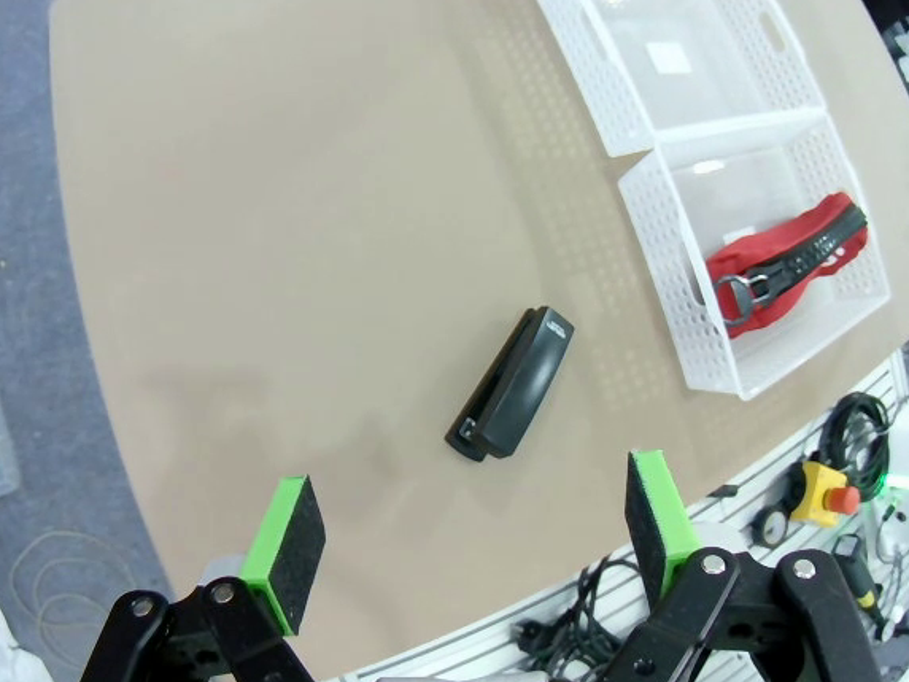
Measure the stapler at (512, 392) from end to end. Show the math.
Actual size ≈ 12.0 cm
Opposite edges: (470, 458), (561, 317)
Size in pixels = √((561 − 470)² + (458 − 317)²) = 168 px
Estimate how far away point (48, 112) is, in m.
1.18
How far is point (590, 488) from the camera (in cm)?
43.0
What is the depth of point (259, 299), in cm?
38.8
